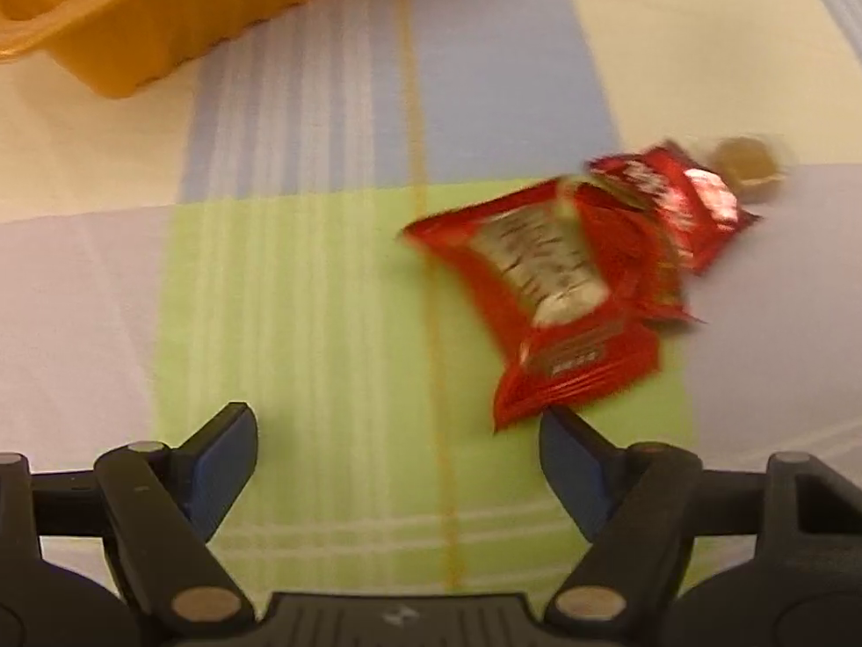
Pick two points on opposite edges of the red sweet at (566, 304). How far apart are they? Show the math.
Real size ≈ 6.1 cm
Edges: (514, 193), (608, 393)
Size in the image = √((608 − 514)² + (393 − 193)²) = 221 px
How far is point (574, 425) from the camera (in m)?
0.13
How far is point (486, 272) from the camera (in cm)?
17.2
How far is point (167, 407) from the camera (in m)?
0.17
